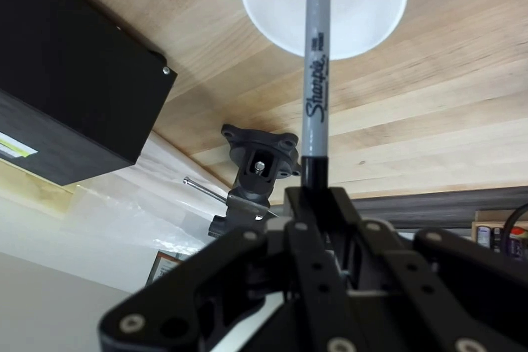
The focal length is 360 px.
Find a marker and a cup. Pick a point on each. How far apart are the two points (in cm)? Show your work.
Marker: at (315, 101), depth ≈ 15.9 cm
Cup: at (363, 24), depth ≈ 21.0 cm
Gap in the image plane ≈ 6.5 cm
Depth gap = 21.0 − 15.9 = 5.1 cm
Straight-line distance = √(gap in the image plane² + depth gap²) = √(6.5² + 5.1²) = 8.3 cm
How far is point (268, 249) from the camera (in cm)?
12.2
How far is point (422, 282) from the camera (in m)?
0.092
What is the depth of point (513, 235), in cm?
225.1
